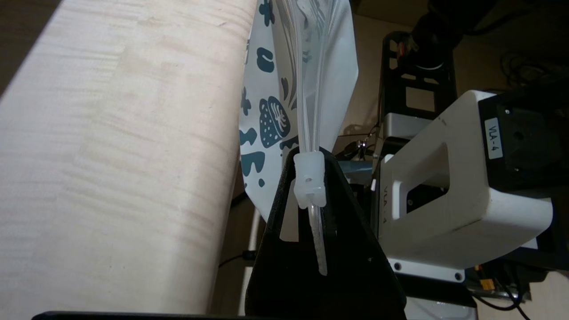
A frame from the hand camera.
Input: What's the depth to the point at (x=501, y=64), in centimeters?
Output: 148.3
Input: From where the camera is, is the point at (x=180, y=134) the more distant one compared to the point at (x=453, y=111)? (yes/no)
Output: No.
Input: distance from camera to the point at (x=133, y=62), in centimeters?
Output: 29.0
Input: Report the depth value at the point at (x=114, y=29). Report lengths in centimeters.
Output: 30.2
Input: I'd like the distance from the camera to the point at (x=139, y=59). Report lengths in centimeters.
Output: 29.2
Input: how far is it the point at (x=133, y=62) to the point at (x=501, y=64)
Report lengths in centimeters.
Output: 180.1
